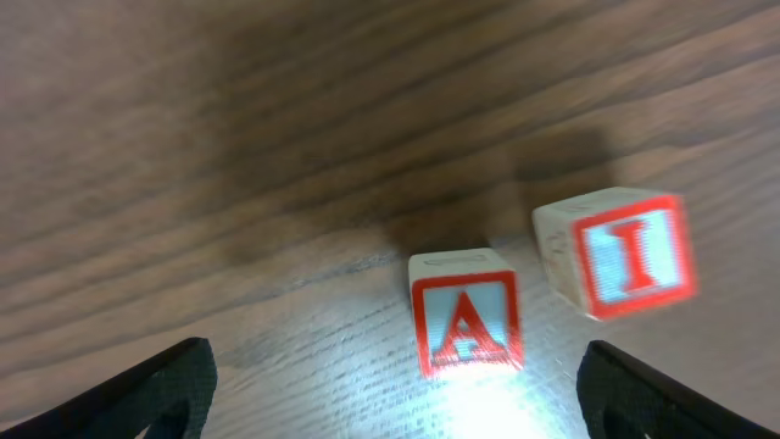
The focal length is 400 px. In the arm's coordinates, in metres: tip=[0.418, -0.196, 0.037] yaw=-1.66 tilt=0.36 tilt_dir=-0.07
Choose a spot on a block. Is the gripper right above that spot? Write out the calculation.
Block: at (467, 320)
Where the gripper would land: (390, 302)
Error right in the image ≈ 0.021 m
Error up in the image ≈ 0.005 m, after correcting for the viewing angle (in raw pixels, the point is below the landing spot)
Image right, in the arm's axes = (cos(yaw), sin(yaw)) = (cos(-1.66), sin(-1.66)) = (-0.089, -0.996)
Image up, in the arm's axes = (-sin(yaw), cos(yaw)) = (0.996, -0.089)
Move = error right · image right + error up · image up = 0.021 · (-0.089, -0.996) + 0.005 · (0.996, -0.089) = (0.003, -0.021) m
New position = tip + move = (0.418, -0.196) + (0.003, -0.021) = (0.421, -0.217) m
Distance to move = √(0.003² + (-0.021)²) = 0.021 m
Lined up (within 0.02 m)? 0.021 ≥ 0.02, so no
